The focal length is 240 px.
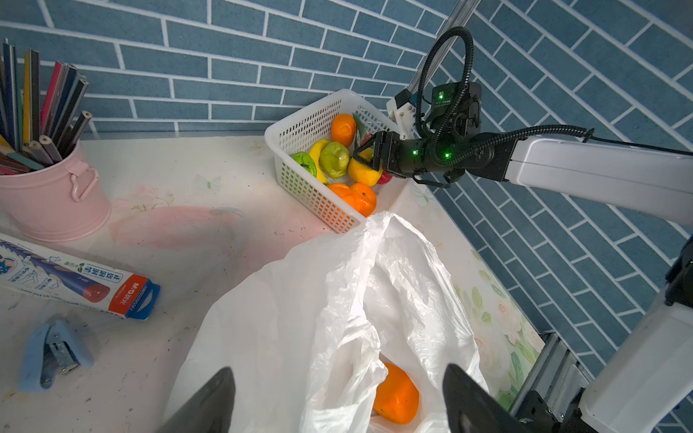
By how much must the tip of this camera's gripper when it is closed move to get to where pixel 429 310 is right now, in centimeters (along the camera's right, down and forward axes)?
(9.7, 2.8, 16.5)

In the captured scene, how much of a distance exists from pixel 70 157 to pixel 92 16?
0.18 metres

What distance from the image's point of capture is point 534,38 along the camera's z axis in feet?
1.71

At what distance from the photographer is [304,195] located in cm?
47.0

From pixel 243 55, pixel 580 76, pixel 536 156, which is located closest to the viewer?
pixel 536 156

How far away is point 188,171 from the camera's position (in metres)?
0.44

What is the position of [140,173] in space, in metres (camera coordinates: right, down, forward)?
(-0.333, -0.093, 0.406)

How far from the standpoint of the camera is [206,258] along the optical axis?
379 millimetres

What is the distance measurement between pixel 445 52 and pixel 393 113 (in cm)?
36.2

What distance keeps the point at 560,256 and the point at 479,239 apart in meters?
0.18

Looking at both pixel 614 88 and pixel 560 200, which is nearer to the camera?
pixel 614 88

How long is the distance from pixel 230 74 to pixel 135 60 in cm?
14.0

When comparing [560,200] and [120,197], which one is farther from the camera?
[560,200]

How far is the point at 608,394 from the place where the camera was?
309 mm

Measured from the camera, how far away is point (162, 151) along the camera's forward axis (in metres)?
0.44

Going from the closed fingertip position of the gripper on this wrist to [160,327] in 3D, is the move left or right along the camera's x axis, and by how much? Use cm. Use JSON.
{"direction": "left", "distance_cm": 23.0}

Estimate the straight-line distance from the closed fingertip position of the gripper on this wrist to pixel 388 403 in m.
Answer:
0.29

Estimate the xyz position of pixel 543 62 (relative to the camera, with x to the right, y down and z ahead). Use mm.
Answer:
(438, -339, 518)

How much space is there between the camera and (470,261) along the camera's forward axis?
64.1cm

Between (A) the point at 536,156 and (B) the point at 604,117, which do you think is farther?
(B) the point at 604,117

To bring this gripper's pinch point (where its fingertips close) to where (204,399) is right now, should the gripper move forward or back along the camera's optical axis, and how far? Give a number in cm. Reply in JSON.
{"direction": "back", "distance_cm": 2.1}

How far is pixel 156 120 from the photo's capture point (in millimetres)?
445

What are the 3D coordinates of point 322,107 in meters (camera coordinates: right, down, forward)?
(-0.037, -0.261, 0.542)

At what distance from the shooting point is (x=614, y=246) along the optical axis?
0.51m

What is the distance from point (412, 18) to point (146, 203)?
66.0 cm

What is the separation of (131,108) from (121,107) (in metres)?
0.01

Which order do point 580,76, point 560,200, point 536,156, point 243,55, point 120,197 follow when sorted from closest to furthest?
1. point 536,156
2. point 120,197
3. point 243,55
4. point 580,76
5. point 560,200
